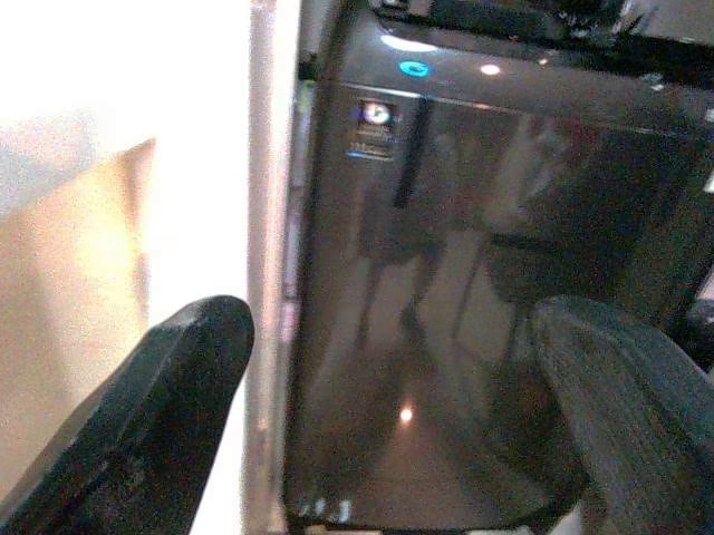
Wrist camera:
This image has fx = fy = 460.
Q: What depth does the camera see pixel [599, 323] at? Round it.
A: 8 centimetres.
Q: What distance separates pixel [643, 426] from the camera? Round it.
A: 6 centimetres.
Q: In this picture, how far from the camera is pixel [220, 370]? Round it.
A: 8 centimetres.
